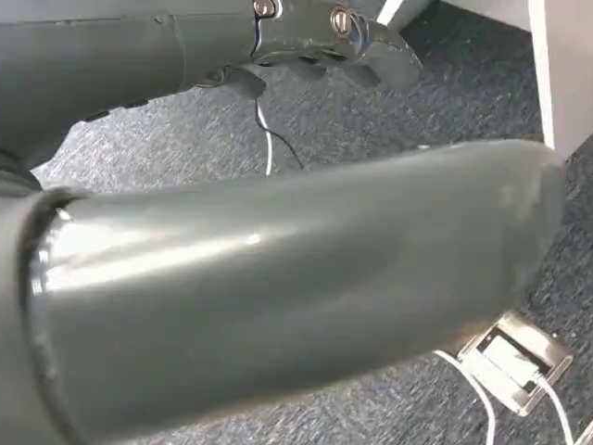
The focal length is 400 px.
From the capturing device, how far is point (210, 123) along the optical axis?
1.082 m

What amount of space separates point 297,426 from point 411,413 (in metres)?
0.182

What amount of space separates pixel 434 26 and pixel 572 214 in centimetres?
59.1

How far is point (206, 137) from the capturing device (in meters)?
1.060

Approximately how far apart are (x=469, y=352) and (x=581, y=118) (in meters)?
0.415

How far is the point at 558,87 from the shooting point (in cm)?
48.6

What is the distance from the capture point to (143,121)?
46.41 inches

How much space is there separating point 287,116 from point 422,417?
28.21 inches

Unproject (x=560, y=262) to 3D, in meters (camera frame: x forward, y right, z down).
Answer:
(0.620, 0.424, 0.065)

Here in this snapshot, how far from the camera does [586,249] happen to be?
61.5 cm

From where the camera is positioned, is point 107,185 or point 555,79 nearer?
point 555,79

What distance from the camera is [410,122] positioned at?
0.863 m

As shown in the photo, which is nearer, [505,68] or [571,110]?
[571,110]

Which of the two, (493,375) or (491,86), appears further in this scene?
(491,86)

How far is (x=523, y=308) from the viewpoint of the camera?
23.87 inches

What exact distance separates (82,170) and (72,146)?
125 mm

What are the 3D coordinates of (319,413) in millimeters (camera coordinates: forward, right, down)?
(641, 37, 308)

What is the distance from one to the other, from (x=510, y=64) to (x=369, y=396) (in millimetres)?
745

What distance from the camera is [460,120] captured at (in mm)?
820

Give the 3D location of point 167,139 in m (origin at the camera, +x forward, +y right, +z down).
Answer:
(1.106, -0.347, -0.223)

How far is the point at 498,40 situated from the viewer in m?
0.892
